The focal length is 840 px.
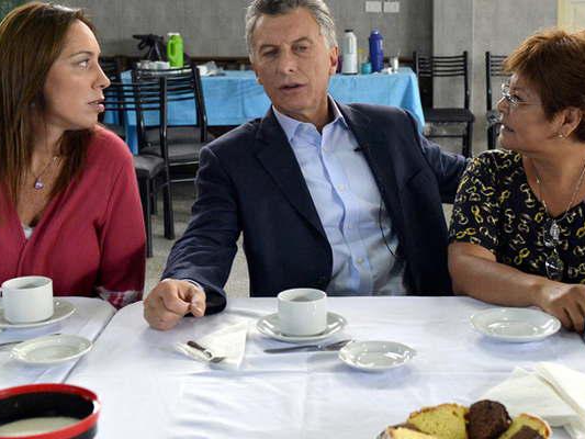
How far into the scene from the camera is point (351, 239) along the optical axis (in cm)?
204

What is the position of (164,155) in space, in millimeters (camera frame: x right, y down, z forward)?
(-737, -369, 4837)

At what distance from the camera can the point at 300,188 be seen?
1977mm

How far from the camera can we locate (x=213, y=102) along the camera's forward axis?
5614 millimetres

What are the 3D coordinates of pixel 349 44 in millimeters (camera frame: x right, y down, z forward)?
(391, -1199, 5769)

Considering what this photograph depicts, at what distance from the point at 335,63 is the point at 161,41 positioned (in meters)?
4.86

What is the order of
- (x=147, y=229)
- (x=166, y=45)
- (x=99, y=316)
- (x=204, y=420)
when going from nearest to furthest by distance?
(x=204, y=420) → (x=99, y=316) → (x=147, y=229) → (x=166, y=45)

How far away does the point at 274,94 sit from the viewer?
6.66 ft

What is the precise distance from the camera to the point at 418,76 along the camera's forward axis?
272 inches

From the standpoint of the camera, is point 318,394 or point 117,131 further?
point 117,131

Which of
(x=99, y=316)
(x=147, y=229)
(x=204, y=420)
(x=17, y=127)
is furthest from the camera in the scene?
(x=147, y=229)

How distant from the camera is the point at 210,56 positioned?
23.8 feet

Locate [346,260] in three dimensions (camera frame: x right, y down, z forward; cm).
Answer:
(13, 10, 202)

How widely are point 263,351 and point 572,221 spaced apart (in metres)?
0.78

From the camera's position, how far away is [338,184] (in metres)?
2.05

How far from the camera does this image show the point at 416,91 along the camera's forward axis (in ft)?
18.0

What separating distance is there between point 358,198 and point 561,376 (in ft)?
3.19

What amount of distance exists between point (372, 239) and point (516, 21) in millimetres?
5361

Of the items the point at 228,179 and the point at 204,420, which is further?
the point at 228,179

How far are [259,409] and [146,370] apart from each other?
0.23 meters

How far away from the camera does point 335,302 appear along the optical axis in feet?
5.25

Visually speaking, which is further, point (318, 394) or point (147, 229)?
point (147, 229)

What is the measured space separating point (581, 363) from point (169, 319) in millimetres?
679
